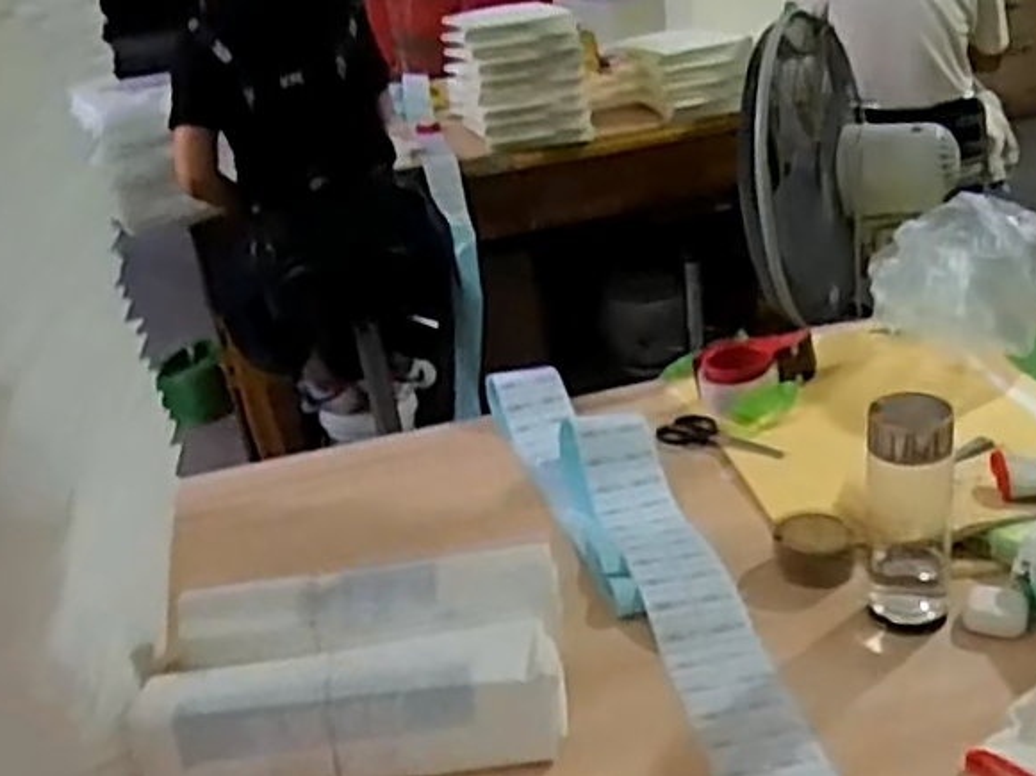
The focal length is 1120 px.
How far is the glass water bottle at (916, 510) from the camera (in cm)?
88.3
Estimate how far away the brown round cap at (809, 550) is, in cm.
98.8
